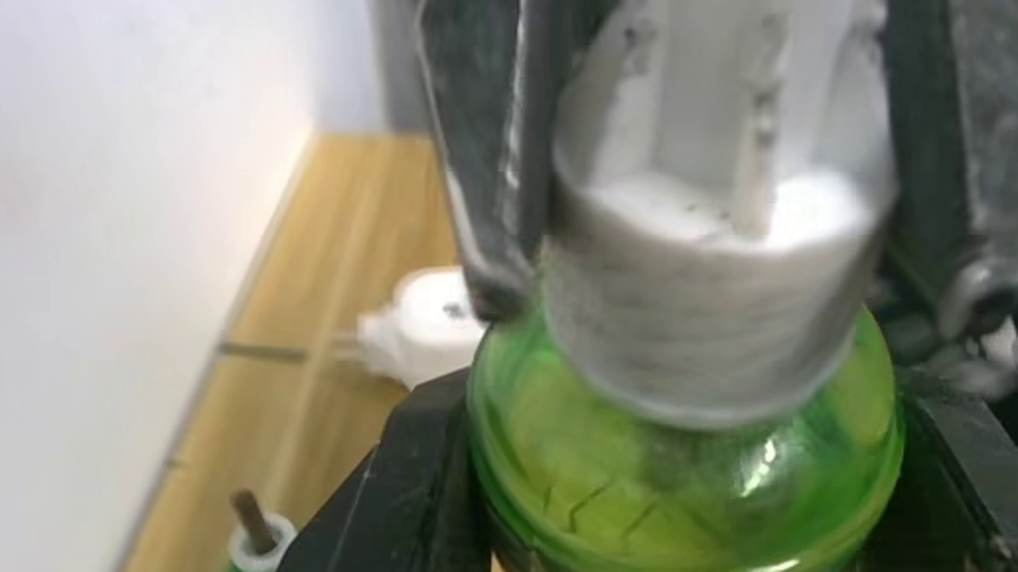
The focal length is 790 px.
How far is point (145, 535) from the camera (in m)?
0.334
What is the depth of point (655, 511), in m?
0.062
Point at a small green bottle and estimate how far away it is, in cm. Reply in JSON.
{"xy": [675, 551], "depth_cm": 6.2}
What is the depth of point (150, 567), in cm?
32.2
